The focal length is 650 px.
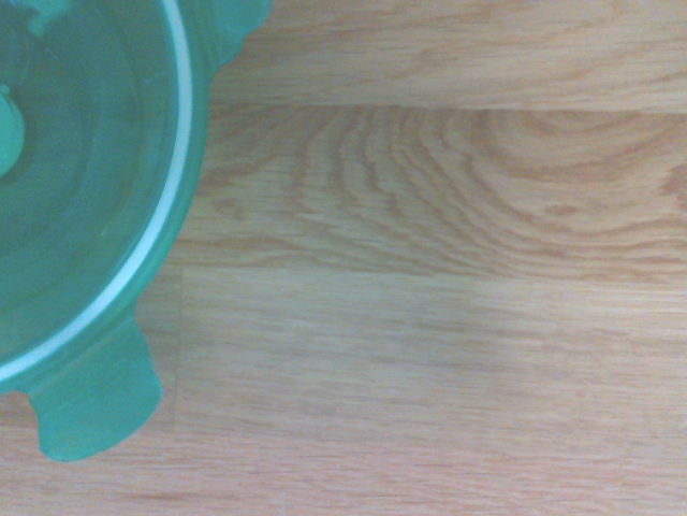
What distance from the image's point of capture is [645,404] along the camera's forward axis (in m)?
0.18

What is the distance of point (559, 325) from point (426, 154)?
60mm

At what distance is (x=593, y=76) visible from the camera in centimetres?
18.2

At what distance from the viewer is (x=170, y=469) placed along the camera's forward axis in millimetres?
185

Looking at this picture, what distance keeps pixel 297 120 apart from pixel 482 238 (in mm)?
62

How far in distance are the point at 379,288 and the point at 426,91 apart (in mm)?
57

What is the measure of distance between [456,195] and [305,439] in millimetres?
81

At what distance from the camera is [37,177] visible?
0.606ft

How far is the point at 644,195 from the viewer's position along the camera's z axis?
18.0 centimetres

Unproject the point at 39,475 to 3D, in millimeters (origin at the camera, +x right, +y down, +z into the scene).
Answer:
(-87, 63, 186)

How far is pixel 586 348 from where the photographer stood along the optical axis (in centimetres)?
18.0

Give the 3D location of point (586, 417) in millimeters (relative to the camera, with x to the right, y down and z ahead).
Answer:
(66, 45, 180)

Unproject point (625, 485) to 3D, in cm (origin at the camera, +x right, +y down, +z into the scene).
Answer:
(7.6, 6.3, 17.8)

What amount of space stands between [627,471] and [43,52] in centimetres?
19.8

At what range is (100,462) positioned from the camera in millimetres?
185

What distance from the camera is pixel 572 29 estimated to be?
0.599ft

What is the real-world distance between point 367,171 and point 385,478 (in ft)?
0.28

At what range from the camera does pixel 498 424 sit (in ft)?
0.59
